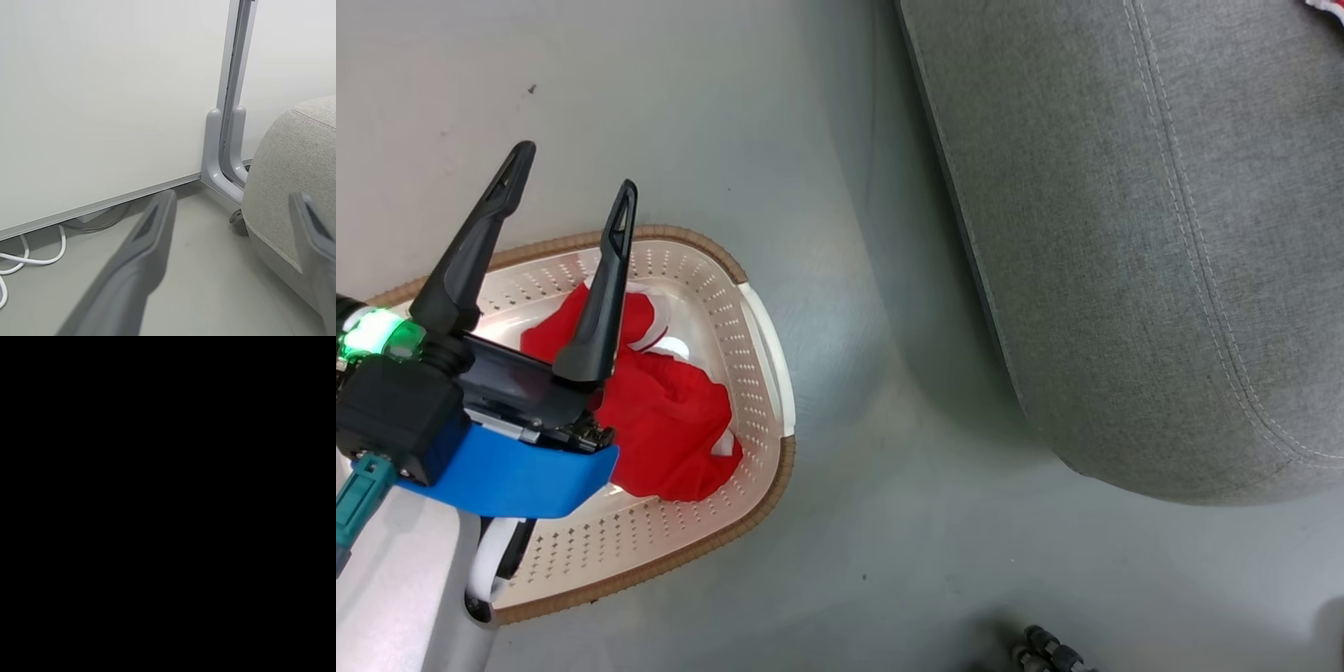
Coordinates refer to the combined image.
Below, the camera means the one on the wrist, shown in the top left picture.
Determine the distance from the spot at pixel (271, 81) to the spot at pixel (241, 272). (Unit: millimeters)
About 476 mm

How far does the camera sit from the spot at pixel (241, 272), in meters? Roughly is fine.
About 0.56 m

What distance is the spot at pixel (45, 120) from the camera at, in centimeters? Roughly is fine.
About 51 cm

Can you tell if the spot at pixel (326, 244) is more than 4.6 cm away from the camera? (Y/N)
Y

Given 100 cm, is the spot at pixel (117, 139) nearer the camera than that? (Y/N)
Y

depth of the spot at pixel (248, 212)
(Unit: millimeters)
About 508 mm

